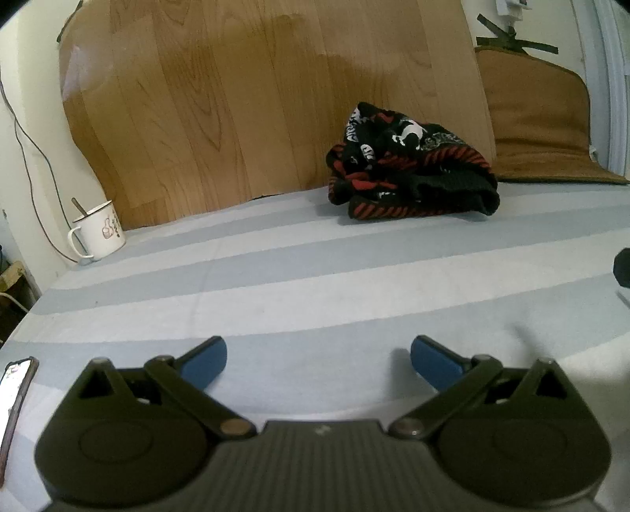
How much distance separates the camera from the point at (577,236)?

I'd say 23cm.

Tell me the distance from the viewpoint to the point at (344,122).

46cm from the camera.

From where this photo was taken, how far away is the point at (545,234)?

Its depth is about 24cm.

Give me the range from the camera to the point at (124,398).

Estimated at 6cm.

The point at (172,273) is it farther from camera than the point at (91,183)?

No.

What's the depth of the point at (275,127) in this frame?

Close to 46cm.

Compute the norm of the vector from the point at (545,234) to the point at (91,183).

Roughly 80cm in a straight line.

